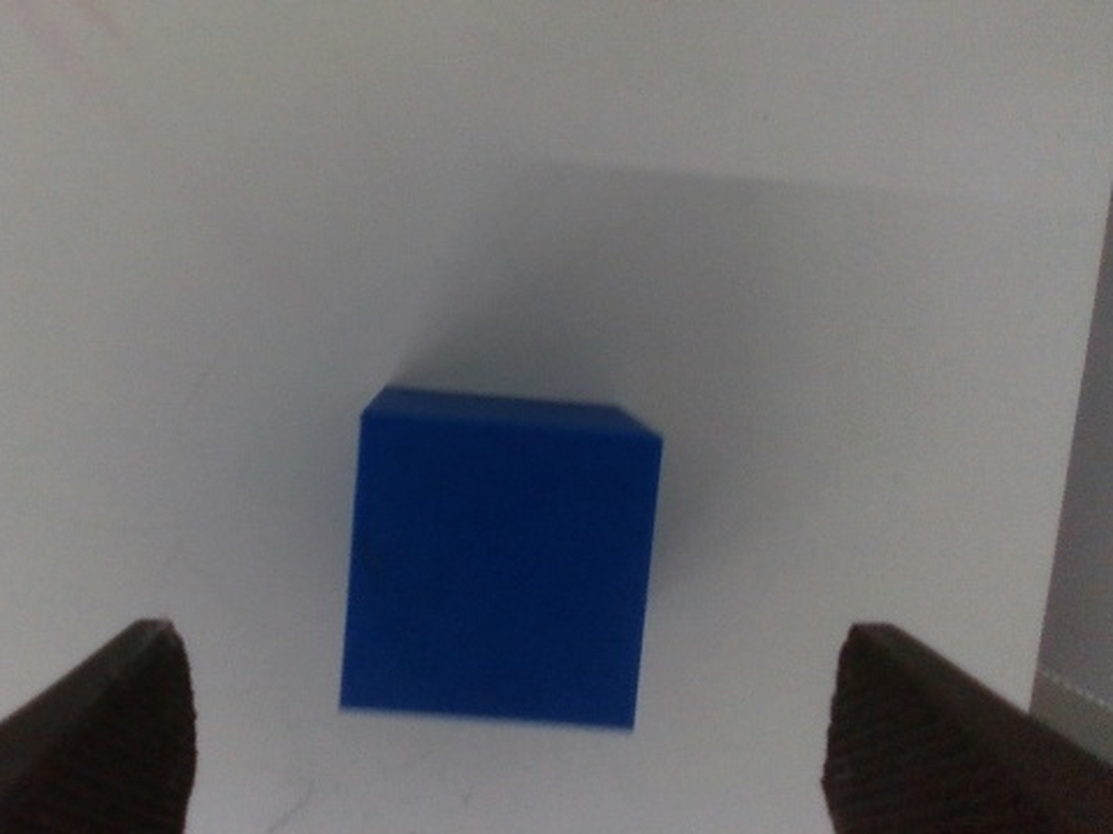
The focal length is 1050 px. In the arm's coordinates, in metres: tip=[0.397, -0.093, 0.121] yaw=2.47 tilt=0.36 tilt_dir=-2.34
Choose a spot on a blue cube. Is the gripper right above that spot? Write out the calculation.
Blue cube: at (504, 557)
Spot straight below the gripper: (484, 625)
Error right in the image ≈ 0.004 m
Error up in the image ≈ 0.011 m
Image right, in the arm's axes = (cos(yaw), sin(yaw)) = (cos(2.47), sin(2.47)) = (-0.783, 0.622)
Image up, in the arm's axes = (-sin(yaw), cos(yaw)) = (-0.622, -0.783)
Move = error right × image right + error up × image up = 0.004 × (-0.783, 0.622) + 0.011 × (-0.622, -0.783) = (-0.010, -0.006) m
New position = tip + move = (0.397, -0.093) + (-0.010, -0.006) = (0.387, -0.099) m
Length of the move = √((-0.010)² + (-0.006)²) = 0.012 m
Lined up (within 0.02 m)? 0.012 < 0.02, so yes
